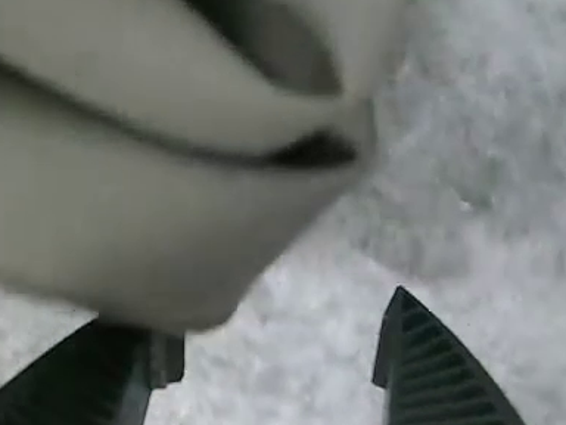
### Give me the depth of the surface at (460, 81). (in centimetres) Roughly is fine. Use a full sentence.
The z-distance from the camera to the surface at (460, 81) is 13 centimetres.

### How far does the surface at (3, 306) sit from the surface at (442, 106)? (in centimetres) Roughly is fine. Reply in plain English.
Straight-line distance, the surface at (442, 106) to the surface at (3, 306): 11 centimetres.

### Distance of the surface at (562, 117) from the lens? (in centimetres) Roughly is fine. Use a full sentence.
Relative to the camera, the surface at (562, 117) sits at a depth of 14 centimetres.

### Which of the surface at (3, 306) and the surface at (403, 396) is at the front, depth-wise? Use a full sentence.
Depth-wise, of the surface at (3, 306) and the surface at (403, 396), the nearer is the surface at (403, 396).

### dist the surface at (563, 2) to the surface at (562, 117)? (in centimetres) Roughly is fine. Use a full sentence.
A straight line from the surface at (563, 2) to the surface at (562, 117) would be 2 centimetres long.

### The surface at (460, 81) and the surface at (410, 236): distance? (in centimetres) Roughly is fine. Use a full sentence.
The Euclidean distance from the surface at (460, 81) to the surface at (410, 236) measures 4 centimetres.

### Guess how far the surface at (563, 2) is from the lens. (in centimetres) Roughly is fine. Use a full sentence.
The depth at the surface at (563, 2) is 13 centimetres.

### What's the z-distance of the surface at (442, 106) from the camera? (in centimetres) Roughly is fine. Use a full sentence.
The range from the camera to the surface at (442, 106) is 13 centimetres.

